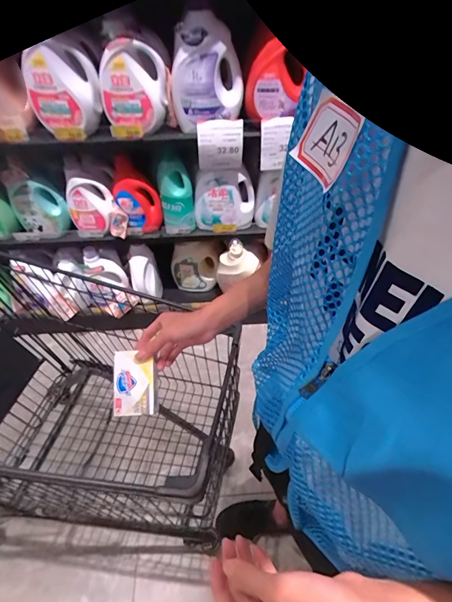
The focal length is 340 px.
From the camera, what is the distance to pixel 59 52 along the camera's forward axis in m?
0.956

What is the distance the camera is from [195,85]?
3.371 feet

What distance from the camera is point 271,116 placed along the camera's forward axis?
1.113 metres

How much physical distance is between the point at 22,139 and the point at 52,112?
127mm

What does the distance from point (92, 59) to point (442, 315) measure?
4.182ft

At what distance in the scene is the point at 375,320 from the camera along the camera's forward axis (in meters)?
0.229

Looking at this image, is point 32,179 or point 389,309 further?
point 32,179

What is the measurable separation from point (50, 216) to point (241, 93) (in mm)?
914

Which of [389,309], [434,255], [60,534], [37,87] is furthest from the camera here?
[60,534]

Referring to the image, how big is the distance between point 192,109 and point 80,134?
36.5 centimetres

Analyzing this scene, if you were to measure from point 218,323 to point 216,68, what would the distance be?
0.897 meters

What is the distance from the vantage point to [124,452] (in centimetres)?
90.5

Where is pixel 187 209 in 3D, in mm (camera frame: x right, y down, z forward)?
(-153, -366, 1374)

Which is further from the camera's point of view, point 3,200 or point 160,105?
point 3,200

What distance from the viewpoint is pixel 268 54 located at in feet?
3.362

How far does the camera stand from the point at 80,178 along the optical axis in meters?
1.270

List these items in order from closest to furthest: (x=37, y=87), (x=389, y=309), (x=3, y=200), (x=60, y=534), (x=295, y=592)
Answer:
1. (x=389, y=309)
2. (x=295, y=592)
3. (x=37, y=87)
4. (x=60, y=534)
5. (x=3, y=200)

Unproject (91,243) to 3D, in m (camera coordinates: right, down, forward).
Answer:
(-0.634, -0.269, 1.619)

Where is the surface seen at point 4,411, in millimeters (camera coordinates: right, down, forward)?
(-577, 289, 893)

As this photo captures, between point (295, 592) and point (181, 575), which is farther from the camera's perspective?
point (181, 575)

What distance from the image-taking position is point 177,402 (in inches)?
38.63

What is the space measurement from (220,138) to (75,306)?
3.448 ft

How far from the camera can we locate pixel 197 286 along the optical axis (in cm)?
181.2
